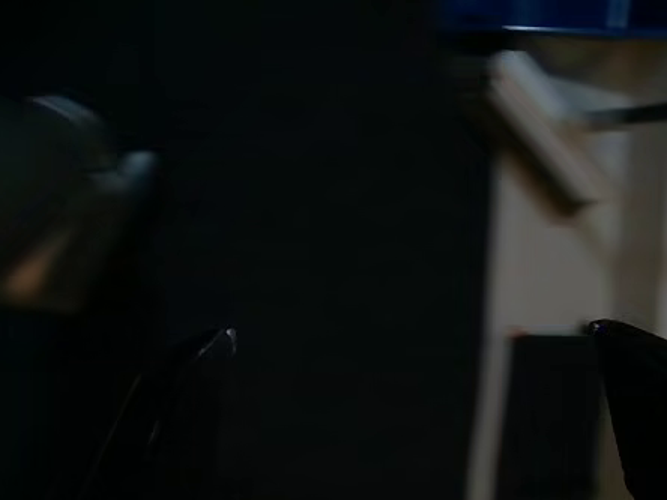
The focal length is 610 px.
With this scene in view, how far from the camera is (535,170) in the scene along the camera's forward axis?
2.073 feet

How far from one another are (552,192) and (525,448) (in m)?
0.288

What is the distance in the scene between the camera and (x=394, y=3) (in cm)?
58.0

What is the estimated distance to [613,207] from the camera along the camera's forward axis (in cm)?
66.9

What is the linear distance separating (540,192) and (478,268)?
105mm

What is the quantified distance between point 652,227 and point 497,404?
251mm

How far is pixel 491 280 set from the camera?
2.129 feet

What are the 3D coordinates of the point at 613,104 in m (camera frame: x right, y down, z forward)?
(0.305, -0.158, 0.653)

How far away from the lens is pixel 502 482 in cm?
68.6

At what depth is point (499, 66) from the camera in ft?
1.813

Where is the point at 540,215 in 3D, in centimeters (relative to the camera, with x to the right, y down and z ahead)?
(22.2, -3.6, 65.1)

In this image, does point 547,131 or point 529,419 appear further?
point 529,419

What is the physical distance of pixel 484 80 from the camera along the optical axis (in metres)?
0.612

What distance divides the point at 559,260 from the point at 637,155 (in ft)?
0.456

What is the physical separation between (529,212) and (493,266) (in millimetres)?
70

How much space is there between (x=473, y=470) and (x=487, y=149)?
0.354 meters

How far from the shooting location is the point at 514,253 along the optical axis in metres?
0.651

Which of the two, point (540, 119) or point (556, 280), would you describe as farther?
point (556, 280)

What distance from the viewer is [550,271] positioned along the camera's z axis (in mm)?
663

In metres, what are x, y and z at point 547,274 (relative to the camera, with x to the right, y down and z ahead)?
(0.235, 0.027, 0.663)
